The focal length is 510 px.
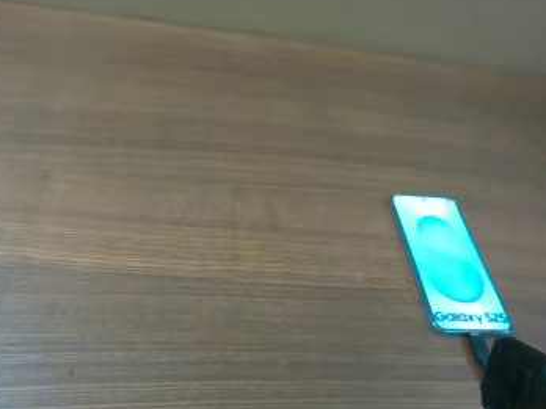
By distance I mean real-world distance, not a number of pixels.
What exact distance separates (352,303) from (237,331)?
0.325ft

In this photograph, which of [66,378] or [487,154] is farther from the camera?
[487,154]

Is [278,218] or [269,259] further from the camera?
[278,218]

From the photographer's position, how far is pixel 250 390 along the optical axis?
1.148 feet

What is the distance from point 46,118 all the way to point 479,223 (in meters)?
0.437

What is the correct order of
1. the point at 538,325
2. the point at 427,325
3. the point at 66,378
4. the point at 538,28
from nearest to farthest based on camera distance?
the point at 66,378 < the point at 427,325 < the point at 538,325 < the point at 538,28

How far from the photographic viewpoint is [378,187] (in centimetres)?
51.9

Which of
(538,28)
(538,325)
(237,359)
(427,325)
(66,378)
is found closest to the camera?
(66,378)

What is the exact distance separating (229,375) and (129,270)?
0.111 metres

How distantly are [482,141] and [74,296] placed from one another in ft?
1.598

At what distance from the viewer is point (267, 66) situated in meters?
0.623

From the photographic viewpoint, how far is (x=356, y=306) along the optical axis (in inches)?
16.42

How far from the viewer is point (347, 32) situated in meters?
0.691

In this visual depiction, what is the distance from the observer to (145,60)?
0.575m

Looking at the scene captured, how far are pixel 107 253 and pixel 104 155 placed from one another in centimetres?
11.1

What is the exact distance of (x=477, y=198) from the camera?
54.3 centimetres

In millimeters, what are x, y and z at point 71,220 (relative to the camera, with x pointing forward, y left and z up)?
(406, 165, -13)

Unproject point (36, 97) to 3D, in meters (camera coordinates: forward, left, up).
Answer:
(0.494, 0.238, 0.107)

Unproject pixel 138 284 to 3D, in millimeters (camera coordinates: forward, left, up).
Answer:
(383, 102, -60)

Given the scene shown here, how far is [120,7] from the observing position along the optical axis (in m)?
0.627

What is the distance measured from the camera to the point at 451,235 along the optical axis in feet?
1.593

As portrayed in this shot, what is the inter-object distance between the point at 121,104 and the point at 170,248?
18.9 centimetres
